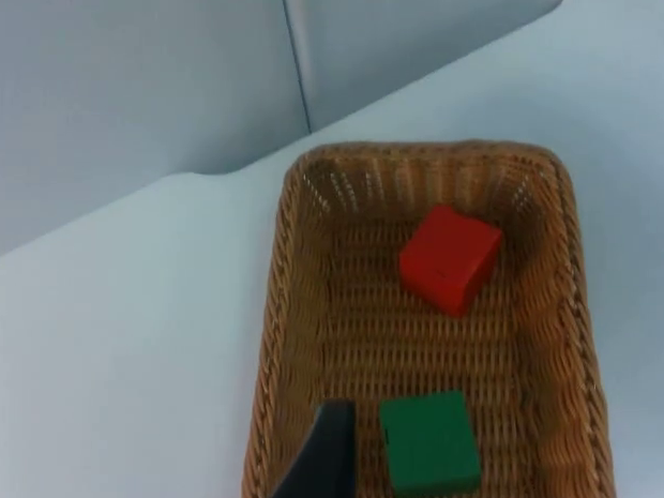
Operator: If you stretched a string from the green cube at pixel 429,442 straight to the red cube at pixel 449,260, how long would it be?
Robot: 118 millimetres.
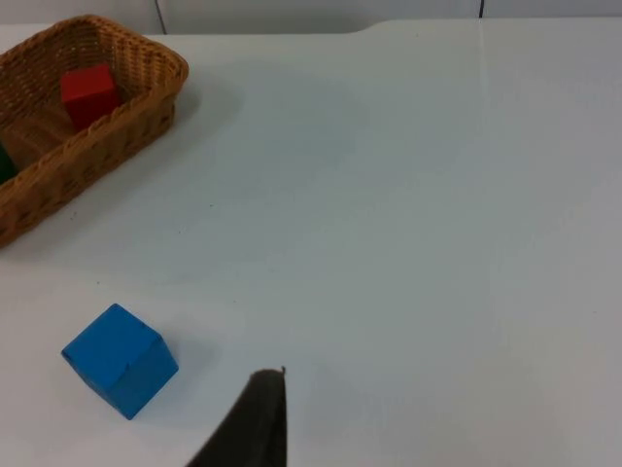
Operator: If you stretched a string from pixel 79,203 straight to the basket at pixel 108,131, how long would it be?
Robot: 79 millimetres.
